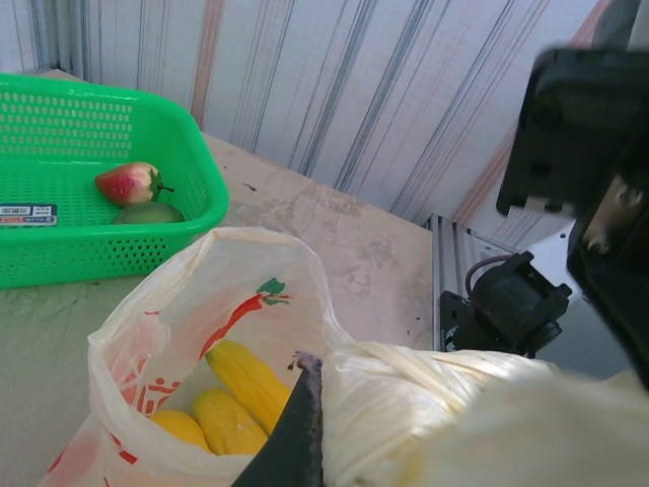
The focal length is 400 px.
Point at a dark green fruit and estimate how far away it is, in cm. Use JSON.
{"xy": [149, 213], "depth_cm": 40.3}
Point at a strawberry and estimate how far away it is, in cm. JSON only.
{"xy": [128, 183], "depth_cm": 44.6}
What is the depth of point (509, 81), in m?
0.587
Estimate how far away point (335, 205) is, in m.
0.646
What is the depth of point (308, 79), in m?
0.649
